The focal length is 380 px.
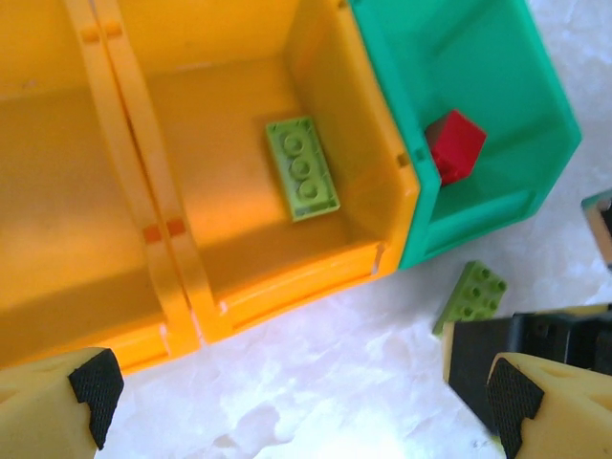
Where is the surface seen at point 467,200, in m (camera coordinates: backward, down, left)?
(-0.284, -0.025, -0.127)

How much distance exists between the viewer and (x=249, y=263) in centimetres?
23.5

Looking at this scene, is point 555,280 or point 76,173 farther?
point 555,280

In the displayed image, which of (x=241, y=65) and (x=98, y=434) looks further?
(x=241, y=65)

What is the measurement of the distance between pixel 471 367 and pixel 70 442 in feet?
0.594

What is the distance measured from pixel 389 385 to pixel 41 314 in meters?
0.214

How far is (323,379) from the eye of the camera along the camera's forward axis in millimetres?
239

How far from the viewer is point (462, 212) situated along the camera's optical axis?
232mm

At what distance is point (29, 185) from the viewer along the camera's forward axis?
21.0 centimetres

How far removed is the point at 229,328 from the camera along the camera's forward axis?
0.634ft

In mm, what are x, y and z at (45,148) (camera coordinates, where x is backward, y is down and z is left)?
(-215, -48, 147)

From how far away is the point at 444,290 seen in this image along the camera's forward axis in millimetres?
273

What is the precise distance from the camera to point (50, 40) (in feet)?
0.621

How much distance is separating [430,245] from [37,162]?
0.774 feet

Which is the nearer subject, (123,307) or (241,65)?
(123,307)

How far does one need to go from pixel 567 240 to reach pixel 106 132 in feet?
1.138

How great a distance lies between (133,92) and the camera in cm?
15.8
